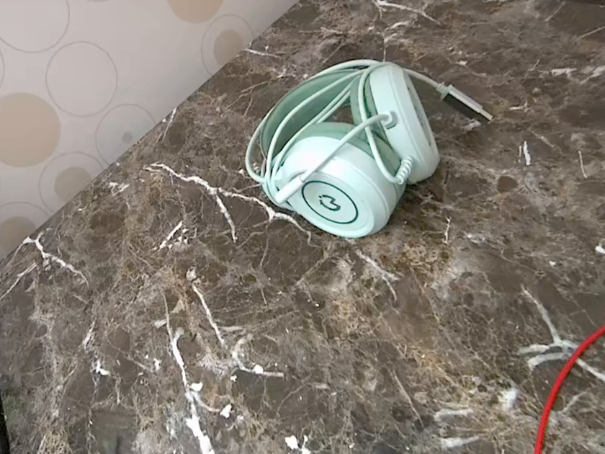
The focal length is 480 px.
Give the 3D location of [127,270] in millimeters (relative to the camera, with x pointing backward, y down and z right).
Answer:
(-540, 46, -201)

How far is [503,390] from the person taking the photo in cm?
33.2

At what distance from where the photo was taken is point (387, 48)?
0.600m

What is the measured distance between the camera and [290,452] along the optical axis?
35.5 centimetres

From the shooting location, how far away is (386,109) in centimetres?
38.9

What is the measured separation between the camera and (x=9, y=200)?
69.1 cm

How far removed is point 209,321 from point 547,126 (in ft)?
1.122

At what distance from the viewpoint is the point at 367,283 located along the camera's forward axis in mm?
415

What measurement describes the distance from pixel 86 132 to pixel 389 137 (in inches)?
20.69

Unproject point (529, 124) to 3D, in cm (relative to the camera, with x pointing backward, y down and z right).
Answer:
(-45.2, -8.7, 19.9)

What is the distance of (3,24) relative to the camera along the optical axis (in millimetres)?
593

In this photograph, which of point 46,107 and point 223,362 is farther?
point 46,107

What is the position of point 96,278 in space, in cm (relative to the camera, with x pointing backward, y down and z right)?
(-55.1, 5.6, -24.4)

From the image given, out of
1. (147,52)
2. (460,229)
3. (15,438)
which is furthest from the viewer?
(147,52)

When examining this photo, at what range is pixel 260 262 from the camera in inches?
18.56

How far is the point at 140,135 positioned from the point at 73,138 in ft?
0.352

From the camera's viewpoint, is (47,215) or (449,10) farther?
(47,215)

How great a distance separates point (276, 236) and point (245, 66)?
1.093ft

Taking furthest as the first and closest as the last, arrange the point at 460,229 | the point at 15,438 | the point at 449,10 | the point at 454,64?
1. the point at 449,10
2. the point at 454,64
3. the point at 15,438
4. the point at 460,229

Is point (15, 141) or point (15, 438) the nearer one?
point (15, 438)

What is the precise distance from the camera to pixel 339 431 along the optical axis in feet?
1.158

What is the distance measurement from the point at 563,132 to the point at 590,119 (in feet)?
0.076

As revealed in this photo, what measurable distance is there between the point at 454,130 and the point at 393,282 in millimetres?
165
